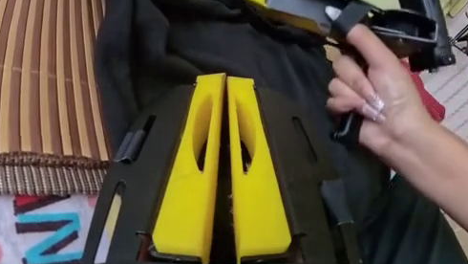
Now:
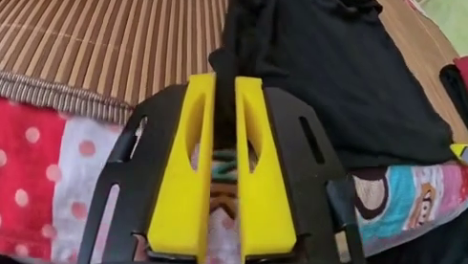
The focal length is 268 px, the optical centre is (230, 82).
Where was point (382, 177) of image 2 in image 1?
hidden
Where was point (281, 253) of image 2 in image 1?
on the gripper
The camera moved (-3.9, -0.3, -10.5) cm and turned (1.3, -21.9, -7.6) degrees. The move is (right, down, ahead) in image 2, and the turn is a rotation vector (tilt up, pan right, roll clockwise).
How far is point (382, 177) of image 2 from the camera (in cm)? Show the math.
Match in image 1: hidden, so can't triangulate
Estimated depth ≈ 31.5 cm
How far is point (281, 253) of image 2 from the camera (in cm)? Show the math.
Match in image 1: it moves with the camera, so can't triangulate
Estimated depth ≈ 6.0 cm
